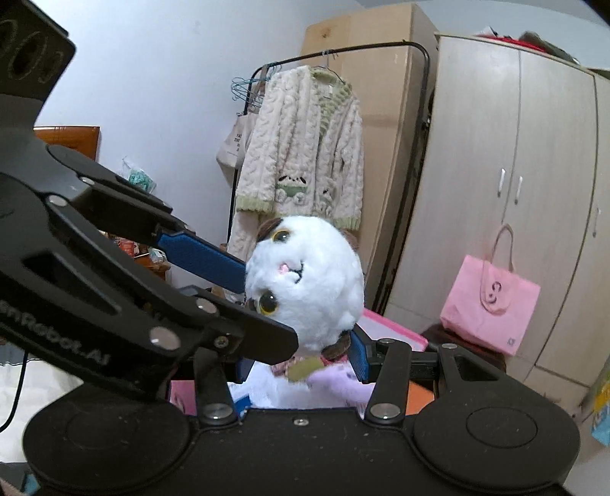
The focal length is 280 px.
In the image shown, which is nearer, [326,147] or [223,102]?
[326,147]

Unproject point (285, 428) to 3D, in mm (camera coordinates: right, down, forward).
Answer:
(-3, 34, 52)

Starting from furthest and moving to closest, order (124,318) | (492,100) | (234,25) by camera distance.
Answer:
(234,25), (492,100), (124,318)

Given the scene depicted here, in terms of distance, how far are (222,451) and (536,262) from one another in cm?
111.3

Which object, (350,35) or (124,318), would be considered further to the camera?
(350,35)

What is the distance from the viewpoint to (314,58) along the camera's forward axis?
3.541ft

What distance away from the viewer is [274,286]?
12.7 centimetres

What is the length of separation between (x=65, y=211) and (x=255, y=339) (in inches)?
3.03

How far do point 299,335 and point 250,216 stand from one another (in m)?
0.930

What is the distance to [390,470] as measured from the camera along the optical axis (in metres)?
0.037

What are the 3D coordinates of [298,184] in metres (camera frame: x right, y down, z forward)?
(-0.006, -0.291, 1.005)

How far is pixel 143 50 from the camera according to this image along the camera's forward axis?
90.9cm

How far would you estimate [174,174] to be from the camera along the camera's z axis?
1301mm

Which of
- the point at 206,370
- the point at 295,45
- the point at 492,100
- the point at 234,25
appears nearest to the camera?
the point at 206,370

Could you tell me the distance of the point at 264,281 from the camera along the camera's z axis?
12.9cm

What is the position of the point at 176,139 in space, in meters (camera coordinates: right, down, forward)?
(-0.621, -0.623, 1.230)

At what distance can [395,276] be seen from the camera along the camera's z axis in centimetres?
112.4

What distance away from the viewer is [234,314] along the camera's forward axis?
89 mm

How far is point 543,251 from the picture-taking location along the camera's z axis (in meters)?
0.732

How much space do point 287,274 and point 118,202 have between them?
0.086 metres

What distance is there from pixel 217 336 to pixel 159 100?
1445mm

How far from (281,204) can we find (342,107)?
490mm

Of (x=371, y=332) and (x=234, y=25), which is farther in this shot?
(x=234, y=25)
